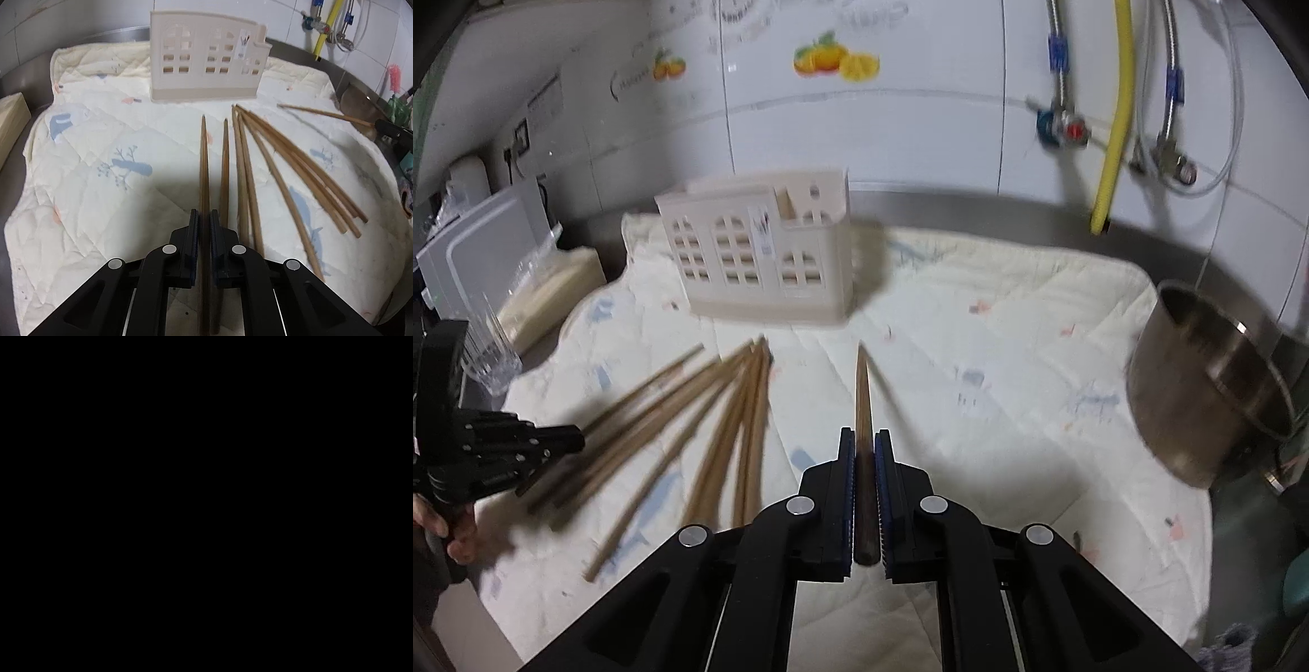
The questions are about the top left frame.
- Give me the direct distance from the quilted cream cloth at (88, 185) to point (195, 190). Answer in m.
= 0.106
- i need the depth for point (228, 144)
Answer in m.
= 0.203
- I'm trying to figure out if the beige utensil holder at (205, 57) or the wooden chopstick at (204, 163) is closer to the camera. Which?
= wooden chopstick
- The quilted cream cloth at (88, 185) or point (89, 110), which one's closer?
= quilted cream cloth at (88, 185)
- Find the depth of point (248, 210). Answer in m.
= 0.153
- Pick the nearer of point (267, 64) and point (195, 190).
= point (195, 190)
